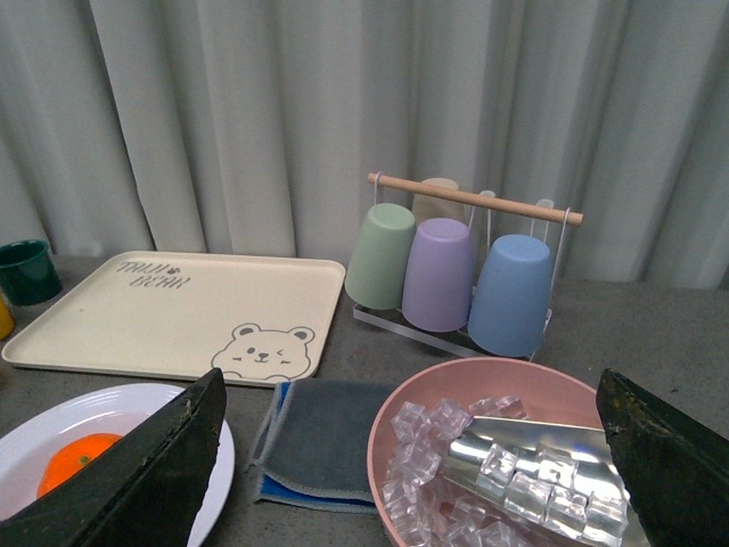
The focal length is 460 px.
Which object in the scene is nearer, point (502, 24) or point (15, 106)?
point (502, 24)

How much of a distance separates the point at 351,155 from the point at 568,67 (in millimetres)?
292

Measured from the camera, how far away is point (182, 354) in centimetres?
54.3

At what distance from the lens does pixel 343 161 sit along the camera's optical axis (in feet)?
2.072

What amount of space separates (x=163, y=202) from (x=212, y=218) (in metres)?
0.075

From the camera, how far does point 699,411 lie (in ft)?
1.523

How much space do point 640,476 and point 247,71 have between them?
59.0cm

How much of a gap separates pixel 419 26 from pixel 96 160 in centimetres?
48.7

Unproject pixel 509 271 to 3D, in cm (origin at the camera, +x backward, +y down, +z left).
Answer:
(-41.8, -0.7, -13.3)

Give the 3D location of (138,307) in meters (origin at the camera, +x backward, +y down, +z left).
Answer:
(-0.627, 0.039, 0.315)

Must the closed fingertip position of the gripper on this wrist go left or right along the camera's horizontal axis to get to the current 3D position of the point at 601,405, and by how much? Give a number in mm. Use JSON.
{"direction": "right", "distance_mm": 44}

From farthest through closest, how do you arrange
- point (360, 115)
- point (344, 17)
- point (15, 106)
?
point (15, 106), point (360, 115), point (344, 17)

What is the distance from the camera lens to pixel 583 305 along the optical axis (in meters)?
0.635

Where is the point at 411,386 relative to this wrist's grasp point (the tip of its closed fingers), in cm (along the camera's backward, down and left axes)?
(-26.0, 6.3, -2.9)

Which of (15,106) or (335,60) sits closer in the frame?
(335,60)

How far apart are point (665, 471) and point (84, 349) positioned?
62.2 centimetres

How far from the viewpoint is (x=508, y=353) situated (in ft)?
1.499

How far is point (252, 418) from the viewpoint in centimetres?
45.9

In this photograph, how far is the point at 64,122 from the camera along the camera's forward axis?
621 millimetres

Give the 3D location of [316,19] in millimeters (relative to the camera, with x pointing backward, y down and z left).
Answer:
(-543, -312, 59)

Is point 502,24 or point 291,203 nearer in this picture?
point 502,24

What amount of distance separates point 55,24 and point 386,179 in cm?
45.1

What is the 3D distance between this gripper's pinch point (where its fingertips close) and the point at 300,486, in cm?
31.6

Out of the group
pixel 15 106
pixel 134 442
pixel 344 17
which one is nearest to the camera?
pixel 134 442

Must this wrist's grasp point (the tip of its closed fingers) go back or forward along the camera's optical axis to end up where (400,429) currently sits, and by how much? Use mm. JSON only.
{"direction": "forward", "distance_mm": 246}

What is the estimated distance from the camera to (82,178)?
671 millimetres

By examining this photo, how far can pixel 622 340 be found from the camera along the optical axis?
22.35 inches
